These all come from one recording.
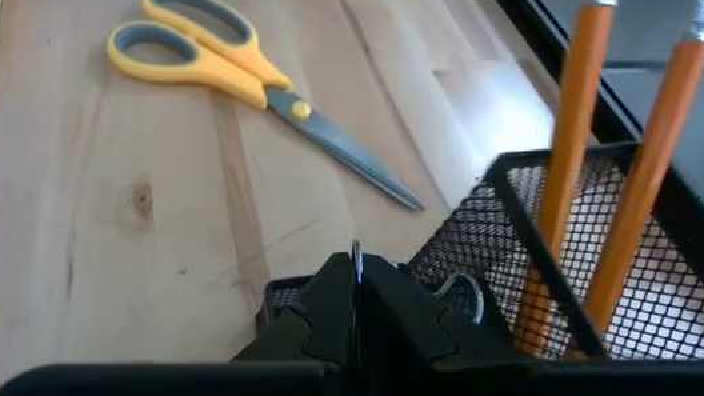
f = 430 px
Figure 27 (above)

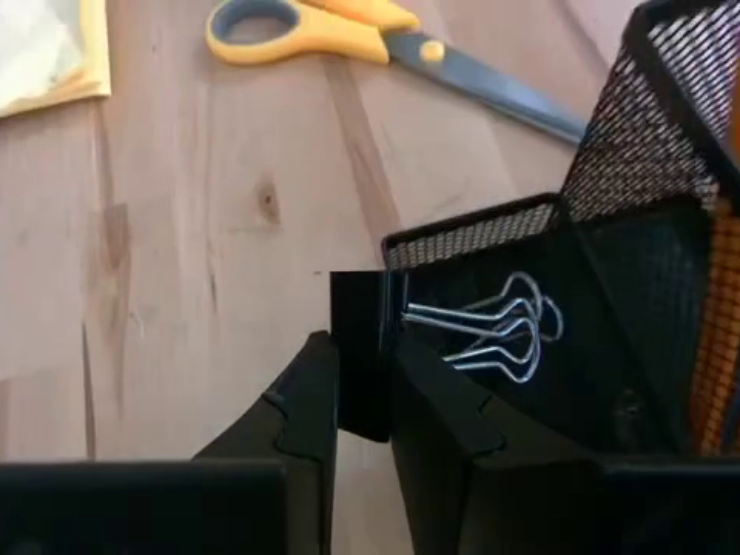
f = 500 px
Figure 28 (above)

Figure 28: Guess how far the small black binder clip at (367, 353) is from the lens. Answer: Around 0.101 metres.
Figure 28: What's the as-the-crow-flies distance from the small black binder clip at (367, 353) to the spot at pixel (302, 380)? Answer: Best guess: 0.023 metres.
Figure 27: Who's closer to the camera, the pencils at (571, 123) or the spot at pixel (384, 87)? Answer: The pencils at (571, 123).
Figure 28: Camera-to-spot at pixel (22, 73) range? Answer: Roughly 0.223 metres from the viewpoint.
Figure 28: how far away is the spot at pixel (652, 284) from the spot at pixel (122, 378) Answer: Somewhere around 0.186 metres.
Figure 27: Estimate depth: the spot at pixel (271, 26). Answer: I'd estimate 0.269 metres.
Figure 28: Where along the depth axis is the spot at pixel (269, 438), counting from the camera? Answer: 0.062 metres or so.
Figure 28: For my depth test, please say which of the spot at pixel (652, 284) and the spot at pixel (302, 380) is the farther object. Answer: The spot at pixel (652, 284) is deeper.
